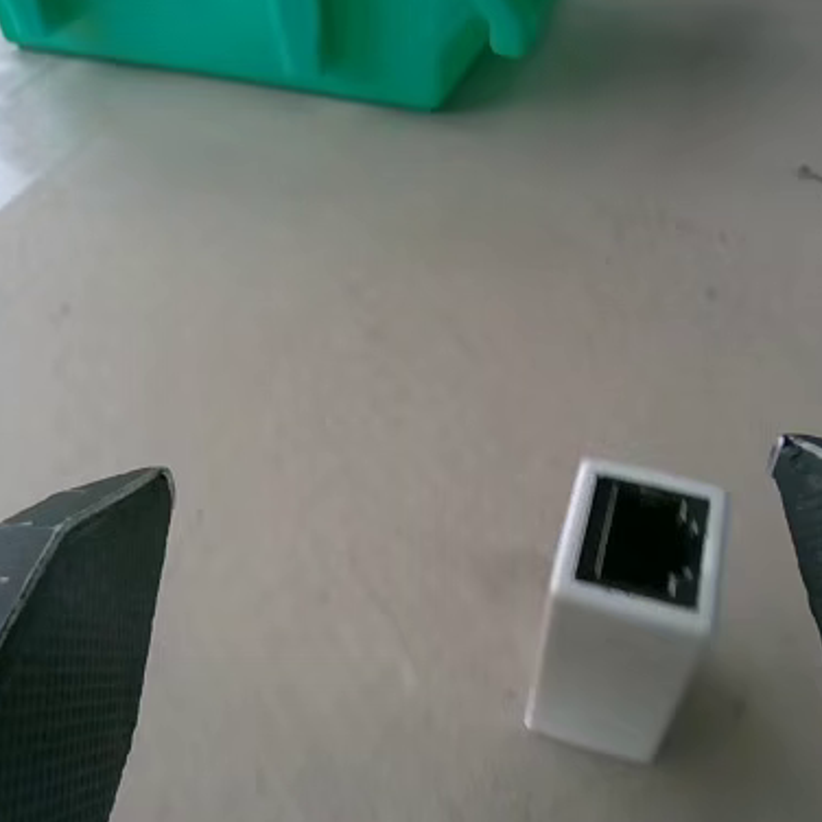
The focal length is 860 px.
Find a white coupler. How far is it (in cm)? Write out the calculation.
Position in the image: (632, 604)
Edge pixels: (548, 595), (714, 632)
Size in pixels = sqrt((714 - 548)^2 + (632 - 595)^2) = 170 px
Physical size ≈ 1.7 cm
Depth = focal length * physical size / size in pixels = 860 * 1.7 / 170 = 8.6 cm
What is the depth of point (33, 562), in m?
0.071
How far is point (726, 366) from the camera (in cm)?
15.8
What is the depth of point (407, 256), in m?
0.188
